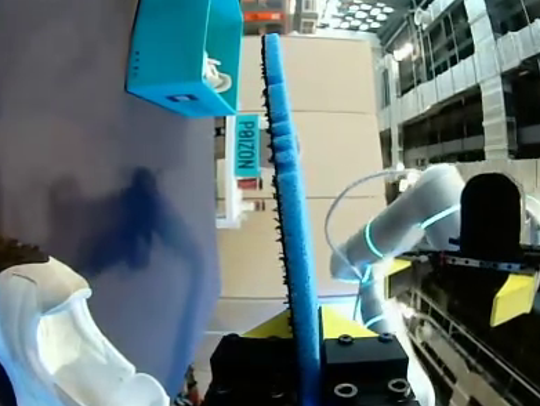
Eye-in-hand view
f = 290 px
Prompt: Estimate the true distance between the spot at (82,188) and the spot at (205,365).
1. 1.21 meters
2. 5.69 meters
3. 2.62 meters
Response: 3

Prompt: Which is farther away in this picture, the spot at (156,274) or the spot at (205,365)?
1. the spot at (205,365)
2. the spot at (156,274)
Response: 1

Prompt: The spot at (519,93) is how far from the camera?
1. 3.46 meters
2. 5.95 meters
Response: 1

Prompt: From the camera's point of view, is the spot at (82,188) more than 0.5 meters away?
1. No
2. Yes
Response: 1

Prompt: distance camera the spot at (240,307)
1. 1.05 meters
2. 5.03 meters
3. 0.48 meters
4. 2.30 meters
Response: 4

